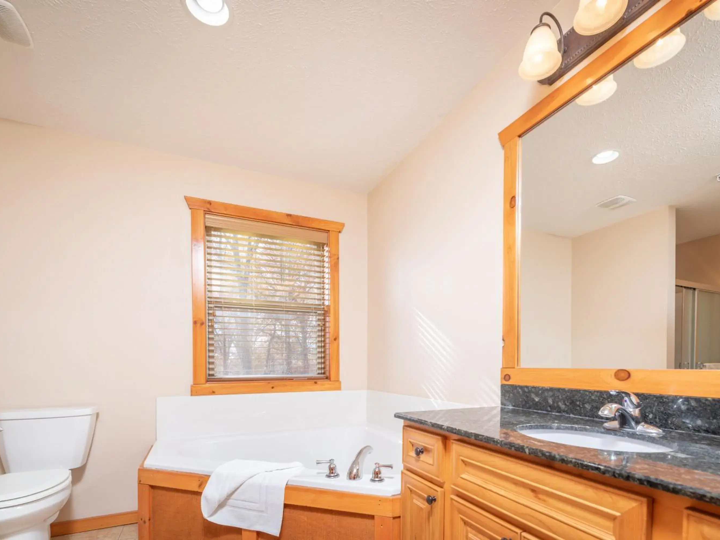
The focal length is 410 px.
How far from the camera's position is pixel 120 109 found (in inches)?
92.8

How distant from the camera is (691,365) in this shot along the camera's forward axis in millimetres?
1122

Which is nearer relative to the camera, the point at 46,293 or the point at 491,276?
the point at 491,276

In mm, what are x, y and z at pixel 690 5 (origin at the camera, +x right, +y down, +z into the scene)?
(922, -736, 1118)

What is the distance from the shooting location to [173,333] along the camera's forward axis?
2.78 metres

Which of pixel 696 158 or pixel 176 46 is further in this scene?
pixel 176 46

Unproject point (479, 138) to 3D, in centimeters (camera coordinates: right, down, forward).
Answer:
(60, -66, 204)

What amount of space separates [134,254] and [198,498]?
5.12 feet

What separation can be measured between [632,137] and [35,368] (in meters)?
3.16

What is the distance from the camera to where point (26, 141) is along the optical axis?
8.35 ft

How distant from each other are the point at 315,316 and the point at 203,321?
0.82m

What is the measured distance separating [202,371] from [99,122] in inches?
65.2

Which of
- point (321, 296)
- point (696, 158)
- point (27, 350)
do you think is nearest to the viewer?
point (696, 158)

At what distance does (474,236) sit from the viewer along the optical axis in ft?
6.70

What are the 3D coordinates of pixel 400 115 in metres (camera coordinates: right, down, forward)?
(0.23, -0.88, 2.35)

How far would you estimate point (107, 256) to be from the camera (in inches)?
105

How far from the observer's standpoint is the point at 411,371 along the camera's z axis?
2633 millimetres

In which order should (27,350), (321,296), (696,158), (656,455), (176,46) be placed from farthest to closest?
1. (321,296)
2. (27,350)
3. (176,46)
4. (696,158)
5. (656,455)

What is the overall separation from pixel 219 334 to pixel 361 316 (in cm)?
109

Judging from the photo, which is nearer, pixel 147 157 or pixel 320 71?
pixel 320 71

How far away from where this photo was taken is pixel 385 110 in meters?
2.30

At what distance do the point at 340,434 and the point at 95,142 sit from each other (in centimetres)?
255

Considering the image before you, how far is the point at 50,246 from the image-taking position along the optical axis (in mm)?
2555
